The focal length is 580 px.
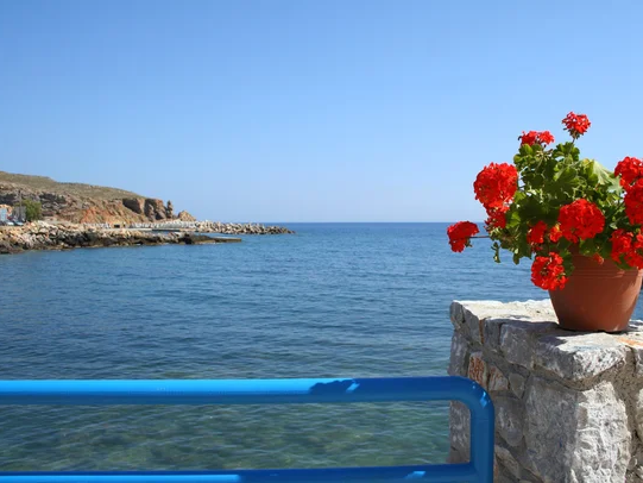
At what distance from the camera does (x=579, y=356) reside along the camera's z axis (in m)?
2.08

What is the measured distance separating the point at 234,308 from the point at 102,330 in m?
5.91

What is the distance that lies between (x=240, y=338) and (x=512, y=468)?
13.1 m

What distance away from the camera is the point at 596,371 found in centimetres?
209

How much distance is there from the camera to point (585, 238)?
217 centimetres

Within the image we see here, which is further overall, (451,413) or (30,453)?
(30,453)

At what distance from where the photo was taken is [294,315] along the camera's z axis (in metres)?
19.7

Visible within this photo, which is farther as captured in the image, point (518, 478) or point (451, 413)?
point (451, 413)

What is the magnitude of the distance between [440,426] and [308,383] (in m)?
6.26

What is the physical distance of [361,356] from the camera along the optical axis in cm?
1268

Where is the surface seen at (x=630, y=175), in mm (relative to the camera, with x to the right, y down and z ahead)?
(1206, -257, 2280)

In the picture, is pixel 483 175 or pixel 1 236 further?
pixel 1 236

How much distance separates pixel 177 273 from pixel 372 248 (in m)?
41.7

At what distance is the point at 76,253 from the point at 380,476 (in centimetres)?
5740

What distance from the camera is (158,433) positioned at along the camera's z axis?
751cm

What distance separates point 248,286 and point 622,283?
1130 inches

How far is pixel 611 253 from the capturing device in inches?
89.8

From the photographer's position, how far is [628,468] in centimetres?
225

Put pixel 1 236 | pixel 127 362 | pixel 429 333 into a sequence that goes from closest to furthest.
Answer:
pixel 127 362 < pixel 429 333 < pixel 1 236

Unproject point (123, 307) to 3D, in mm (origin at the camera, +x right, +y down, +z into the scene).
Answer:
(-7449, 2478, 21945)

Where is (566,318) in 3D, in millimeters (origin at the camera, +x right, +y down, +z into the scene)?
(1032, 323, 2464)

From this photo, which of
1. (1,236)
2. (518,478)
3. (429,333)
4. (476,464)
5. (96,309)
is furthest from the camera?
(1,236)

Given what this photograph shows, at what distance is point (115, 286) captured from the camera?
29479mm
